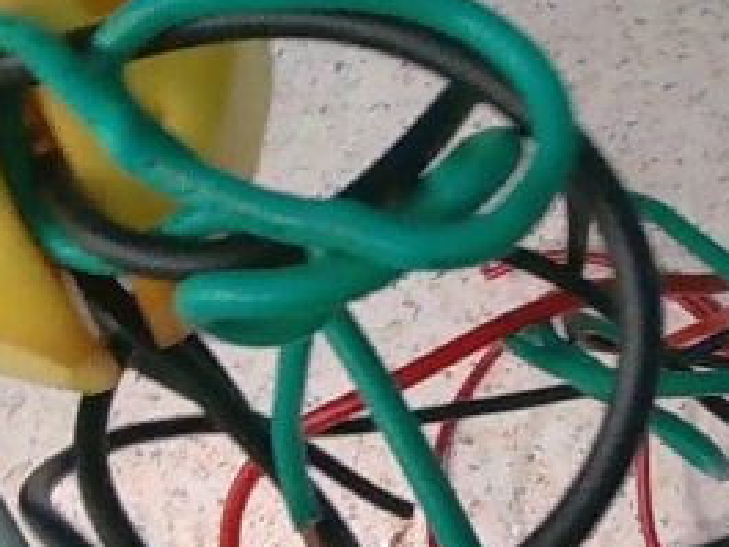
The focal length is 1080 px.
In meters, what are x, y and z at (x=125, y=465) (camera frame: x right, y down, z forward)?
(-0.077, 0.064, 0.367)

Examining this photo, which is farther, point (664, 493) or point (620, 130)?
point (620, 130)

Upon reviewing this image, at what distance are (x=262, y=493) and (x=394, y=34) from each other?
0.272m

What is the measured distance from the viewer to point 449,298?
1.046 feet

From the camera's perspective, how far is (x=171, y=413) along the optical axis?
1.195ft

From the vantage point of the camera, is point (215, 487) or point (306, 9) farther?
point (215, 487)

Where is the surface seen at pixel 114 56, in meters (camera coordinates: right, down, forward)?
(-0.018, -0.016, 0.084)

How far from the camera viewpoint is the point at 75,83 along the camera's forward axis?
0.268ft

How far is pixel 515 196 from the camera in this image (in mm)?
72

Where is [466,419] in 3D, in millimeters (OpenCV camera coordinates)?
(29, 41, 303)

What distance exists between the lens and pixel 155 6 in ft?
0.266

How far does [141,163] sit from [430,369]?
0.232 m

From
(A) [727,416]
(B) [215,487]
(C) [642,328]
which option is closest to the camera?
(C) [642,328]

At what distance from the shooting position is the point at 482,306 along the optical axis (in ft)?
1.024

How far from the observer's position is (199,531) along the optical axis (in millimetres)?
342

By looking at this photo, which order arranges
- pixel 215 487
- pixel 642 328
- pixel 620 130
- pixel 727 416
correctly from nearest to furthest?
pixel 642 328, pixel 727 416, pixel 620 130, pixel 215 487

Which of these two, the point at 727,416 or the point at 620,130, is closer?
the point at 727,416

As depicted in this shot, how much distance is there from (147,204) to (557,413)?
8.53 inches

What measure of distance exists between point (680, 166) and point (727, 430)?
76 millimetres

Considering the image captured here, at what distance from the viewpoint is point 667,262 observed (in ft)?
0.922

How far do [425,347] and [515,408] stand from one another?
0.120 ft

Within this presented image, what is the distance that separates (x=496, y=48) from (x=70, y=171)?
0.117 feet

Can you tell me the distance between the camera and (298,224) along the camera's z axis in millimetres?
74
